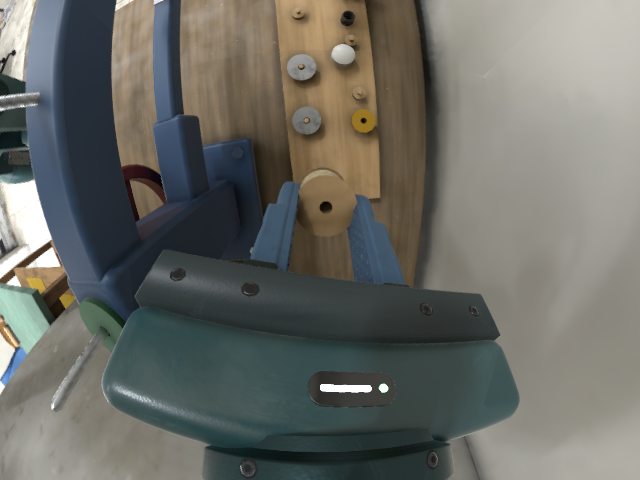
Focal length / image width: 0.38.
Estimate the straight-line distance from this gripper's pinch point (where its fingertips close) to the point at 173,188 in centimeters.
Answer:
13.0

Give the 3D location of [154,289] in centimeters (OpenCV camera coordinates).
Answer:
(-4.2, 1.3, 5.1)

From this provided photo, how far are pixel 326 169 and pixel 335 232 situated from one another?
0.171 ft

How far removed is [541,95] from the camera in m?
0.091

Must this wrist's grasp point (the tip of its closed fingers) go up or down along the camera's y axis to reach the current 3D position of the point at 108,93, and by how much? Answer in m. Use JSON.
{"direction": "up", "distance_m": 0.048}

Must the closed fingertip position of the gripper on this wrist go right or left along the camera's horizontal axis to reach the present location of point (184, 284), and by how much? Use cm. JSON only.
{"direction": "left", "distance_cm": 3.8}

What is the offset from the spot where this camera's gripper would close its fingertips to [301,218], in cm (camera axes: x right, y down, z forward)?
(-1.3, 1.1, -1.2)

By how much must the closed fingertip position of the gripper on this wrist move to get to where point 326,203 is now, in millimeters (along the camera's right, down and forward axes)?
(2, 0, 6)

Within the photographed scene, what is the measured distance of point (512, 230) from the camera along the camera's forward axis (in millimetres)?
150

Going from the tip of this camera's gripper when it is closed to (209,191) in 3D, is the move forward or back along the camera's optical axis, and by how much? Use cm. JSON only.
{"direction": "forward", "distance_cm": 5.3}

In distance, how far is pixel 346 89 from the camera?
225 millimetres

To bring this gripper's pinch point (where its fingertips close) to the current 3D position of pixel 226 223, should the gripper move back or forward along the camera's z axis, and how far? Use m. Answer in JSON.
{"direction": "forward", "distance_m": 0.081}

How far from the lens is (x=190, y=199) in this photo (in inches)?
7.14

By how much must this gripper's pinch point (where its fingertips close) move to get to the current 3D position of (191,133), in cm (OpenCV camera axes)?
(-11.1, -6.6, 2.0)

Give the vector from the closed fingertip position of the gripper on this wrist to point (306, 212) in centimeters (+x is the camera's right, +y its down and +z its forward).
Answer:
(-1.0, 0.8, -1.3)

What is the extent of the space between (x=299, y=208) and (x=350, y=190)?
3.1 centimetres

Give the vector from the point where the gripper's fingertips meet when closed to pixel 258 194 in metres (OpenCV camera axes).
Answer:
(-0.074, -0.029, 0.120)

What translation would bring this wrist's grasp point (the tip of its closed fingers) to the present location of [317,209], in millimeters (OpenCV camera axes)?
(-4, 7, -14)

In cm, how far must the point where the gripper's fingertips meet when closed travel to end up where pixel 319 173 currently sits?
1.9

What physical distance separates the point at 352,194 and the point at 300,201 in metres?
0.030
